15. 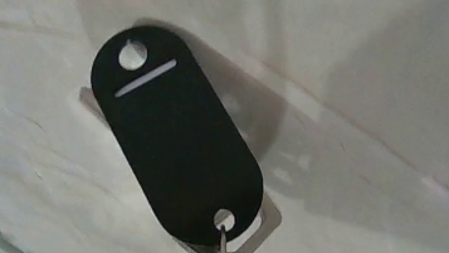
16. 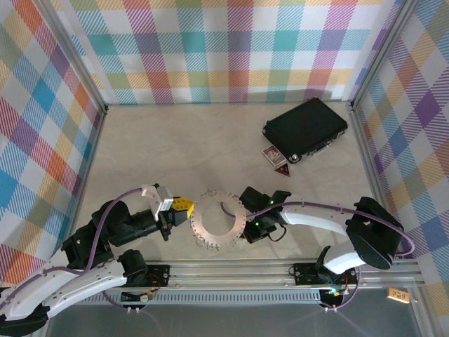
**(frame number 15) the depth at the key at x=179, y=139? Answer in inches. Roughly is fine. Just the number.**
4

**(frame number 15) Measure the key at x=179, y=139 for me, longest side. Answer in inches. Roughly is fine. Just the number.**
2

